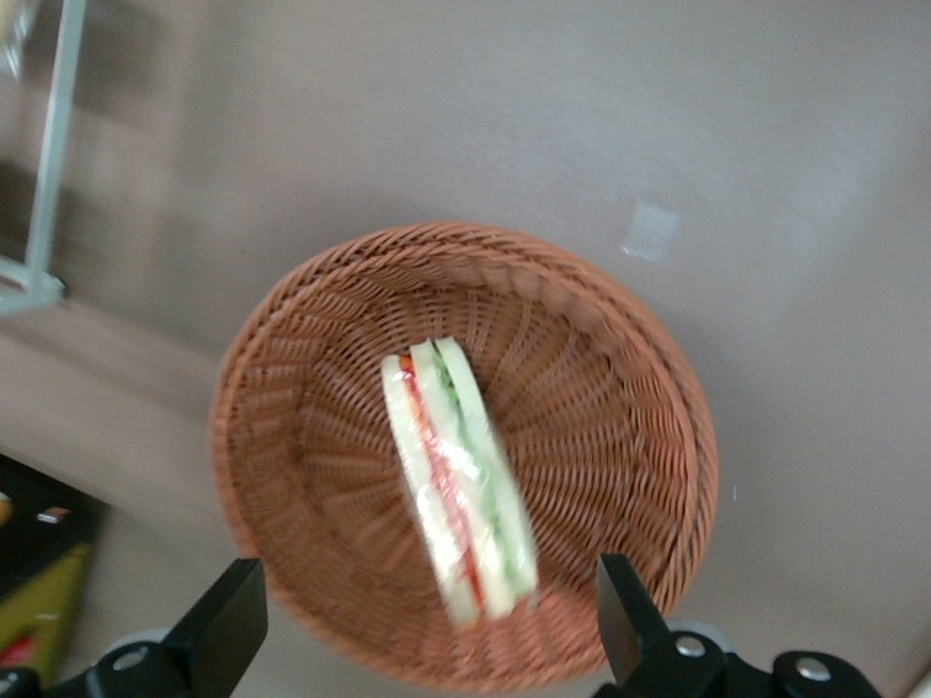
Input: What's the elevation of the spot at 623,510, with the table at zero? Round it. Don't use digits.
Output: Three centimetres.
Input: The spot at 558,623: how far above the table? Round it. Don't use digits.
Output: Four centimetres.
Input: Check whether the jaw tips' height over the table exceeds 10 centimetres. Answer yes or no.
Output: Yes.
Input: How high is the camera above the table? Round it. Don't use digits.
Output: Thirty-five centimetres.
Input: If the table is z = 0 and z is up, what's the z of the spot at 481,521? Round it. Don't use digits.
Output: Nine centimetres.
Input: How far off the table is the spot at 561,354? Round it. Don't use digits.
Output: Two centimetres.
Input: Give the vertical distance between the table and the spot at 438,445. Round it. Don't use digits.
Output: Seven centimetres.
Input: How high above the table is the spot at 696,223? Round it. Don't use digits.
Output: Zero centimetres.
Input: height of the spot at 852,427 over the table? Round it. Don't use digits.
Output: Zero centimetres.
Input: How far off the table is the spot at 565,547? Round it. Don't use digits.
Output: Two centimetres.
